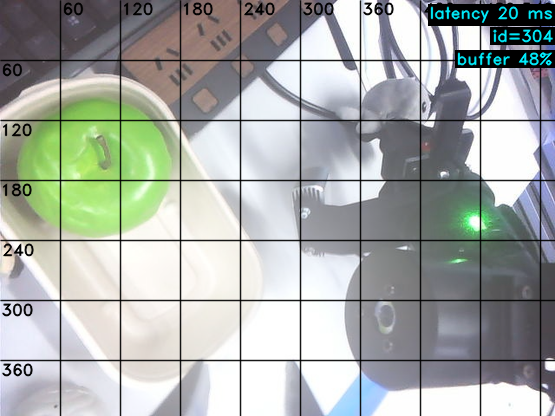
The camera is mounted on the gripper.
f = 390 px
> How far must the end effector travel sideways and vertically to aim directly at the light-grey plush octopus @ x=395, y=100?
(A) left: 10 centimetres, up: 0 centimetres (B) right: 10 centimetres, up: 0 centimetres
(B) right: 10 centimetres, up: 0 centimetres
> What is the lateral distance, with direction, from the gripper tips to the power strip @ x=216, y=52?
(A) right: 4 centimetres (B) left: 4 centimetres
(B) left: 4 centimetres
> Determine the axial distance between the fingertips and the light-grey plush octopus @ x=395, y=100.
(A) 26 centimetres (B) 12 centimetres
(A) 26 centimetres
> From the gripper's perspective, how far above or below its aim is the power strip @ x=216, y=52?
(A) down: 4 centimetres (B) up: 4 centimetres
(B) up: 4 centimetres
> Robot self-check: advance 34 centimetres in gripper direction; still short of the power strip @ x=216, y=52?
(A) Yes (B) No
(B) No
